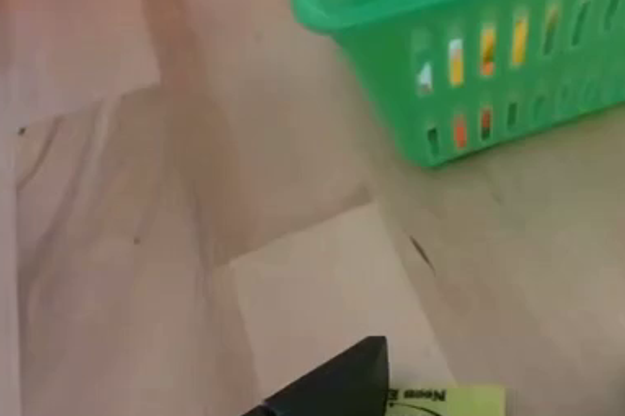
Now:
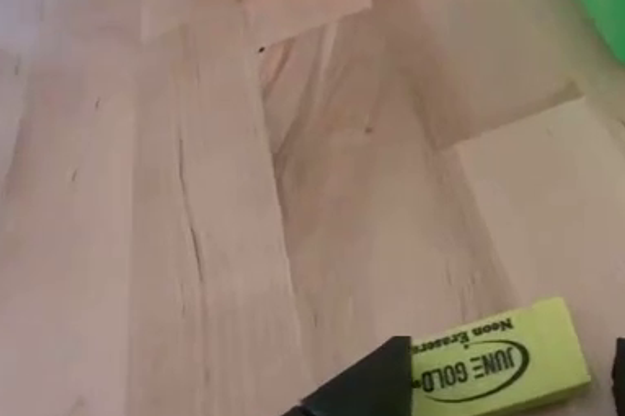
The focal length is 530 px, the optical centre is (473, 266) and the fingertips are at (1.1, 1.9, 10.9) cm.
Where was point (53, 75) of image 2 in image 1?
out of view
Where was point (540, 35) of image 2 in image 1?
[337, 127]
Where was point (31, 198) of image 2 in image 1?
out of view
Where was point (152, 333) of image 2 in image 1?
out of view
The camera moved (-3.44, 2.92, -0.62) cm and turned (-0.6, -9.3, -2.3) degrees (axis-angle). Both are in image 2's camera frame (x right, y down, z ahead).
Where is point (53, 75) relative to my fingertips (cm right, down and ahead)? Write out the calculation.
Same point in image 1: out of view, so can't triangulate
Depth by eye ≈ 20.5 cm
Right of the camera ≈ -16.5 cm
Down from the camera ≈ -7.5 cm
From the fingertips = (right, down, depth) − fingertips = (-16.5, -7.5, 20.5) − (1.1, 1.9, 10.9) = (-17.6, -9.4, 9.6) cm
Would closing now pinch that exact spot? no
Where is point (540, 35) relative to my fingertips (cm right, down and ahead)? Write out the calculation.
Same point in image 1: (337, 127)
Lens distortion: small
With the camera's turn undone = (337, 127) rotated by (0.6, 9.3, 2.3) degrees = (431, 121)
Disparity in x = 431 − 540 = -109 px
Pixels from centre = 431 − 473 = -42 px
Depth = (focal length × move right − pixels from centre × move ahead) / disparity = (530 × (-3.44) − (-42) × (-0.62)) / (-109) = (-1823.2 − 26.04) / (-109) = -1849.24 / (-109) = 17.0 cm
Right of the camera = (x − centre x) × depth / focal length = (540 − 473) × 17.0 / 530 = 2.1 cm
Down from the camera = (y − centre y) × depth / focal length = (35 − 266) × 17.0 / 530 = -7.4 cm
From the fingertips = (right, down, depth) − fingertips = (2.1, -7.4, 17.0) − (1.1, 1.9, 10.9) = (1.0, -9.3, 6.1) cm
Would closing now pinch that exact spot? no
